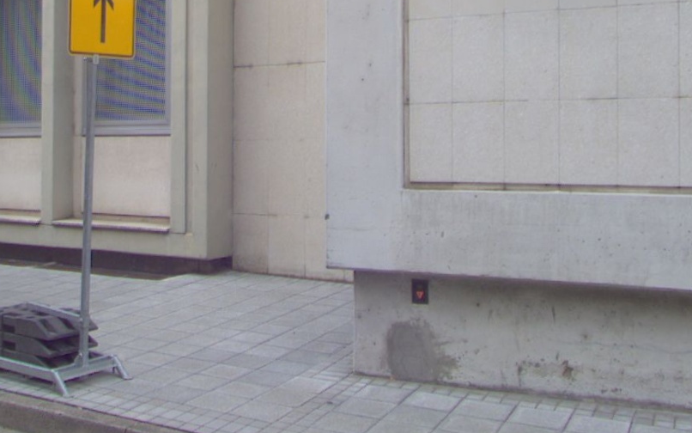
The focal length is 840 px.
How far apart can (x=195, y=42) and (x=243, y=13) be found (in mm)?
709

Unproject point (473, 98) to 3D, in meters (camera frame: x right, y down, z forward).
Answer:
(0.75, -0.69, 5.28)

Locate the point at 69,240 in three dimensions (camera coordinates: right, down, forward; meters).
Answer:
(-3.33, 0.30, 9.82)

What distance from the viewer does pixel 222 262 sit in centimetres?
953

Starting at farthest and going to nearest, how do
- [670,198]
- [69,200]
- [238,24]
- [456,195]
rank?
[69,200], [238,24], [456,195], [670,198]

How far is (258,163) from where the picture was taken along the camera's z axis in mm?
9349

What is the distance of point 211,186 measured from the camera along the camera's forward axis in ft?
29.6

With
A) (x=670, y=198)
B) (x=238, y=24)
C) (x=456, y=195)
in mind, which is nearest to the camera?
(x=670, y=198)

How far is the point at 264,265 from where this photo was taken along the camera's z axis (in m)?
9.37

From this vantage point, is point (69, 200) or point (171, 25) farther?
point (69, 200)

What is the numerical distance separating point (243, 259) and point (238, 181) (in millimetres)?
843

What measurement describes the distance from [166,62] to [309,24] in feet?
5.87

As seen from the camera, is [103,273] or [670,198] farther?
[103,273]

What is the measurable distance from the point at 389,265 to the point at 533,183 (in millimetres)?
987

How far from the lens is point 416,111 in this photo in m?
5.39

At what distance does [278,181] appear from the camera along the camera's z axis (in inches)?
364

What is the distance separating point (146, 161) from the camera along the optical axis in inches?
382

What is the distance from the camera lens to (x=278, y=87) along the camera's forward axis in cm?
918

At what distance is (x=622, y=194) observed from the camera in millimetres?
5093

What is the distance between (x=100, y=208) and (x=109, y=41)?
205 inches

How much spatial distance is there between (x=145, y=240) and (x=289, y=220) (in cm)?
166

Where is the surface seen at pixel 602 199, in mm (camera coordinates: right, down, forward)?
(1418, -105, 5095)

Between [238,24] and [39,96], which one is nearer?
[238,24]
